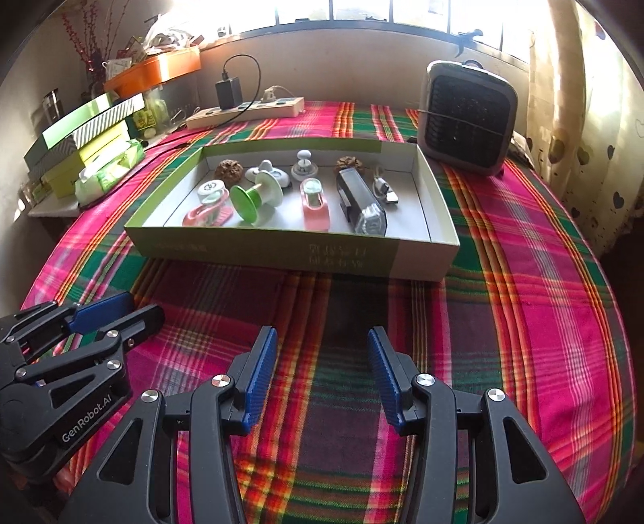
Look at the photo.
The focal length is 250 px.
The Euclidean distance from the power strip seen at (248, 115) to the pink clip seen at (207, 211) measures 339 mm.
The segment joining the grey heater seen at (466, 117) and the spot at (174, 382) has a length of 350 mm.
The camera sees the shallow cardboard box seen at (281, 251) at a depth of 147 mm.
